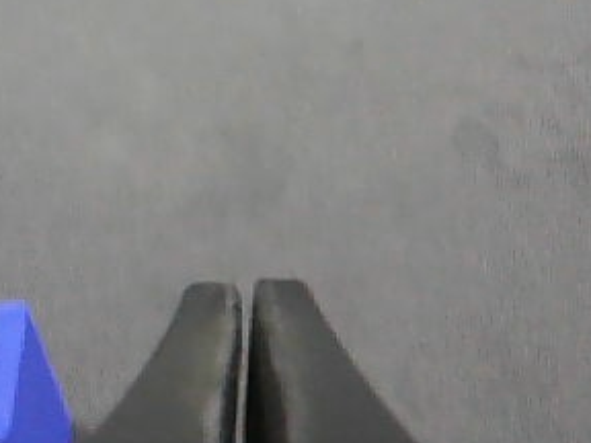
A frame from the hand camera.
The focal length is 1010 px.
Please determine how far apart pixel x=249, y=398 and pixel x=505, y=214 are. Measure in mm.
323
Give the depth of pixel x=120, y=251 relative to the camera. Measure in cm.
41.7
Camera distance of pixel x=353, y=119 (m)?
0.462
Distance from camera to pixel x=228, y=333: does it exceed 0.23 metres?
No
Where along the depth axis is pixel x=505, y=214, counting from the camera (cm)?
42.0
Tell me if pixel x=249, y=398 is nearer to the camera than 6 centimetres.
No
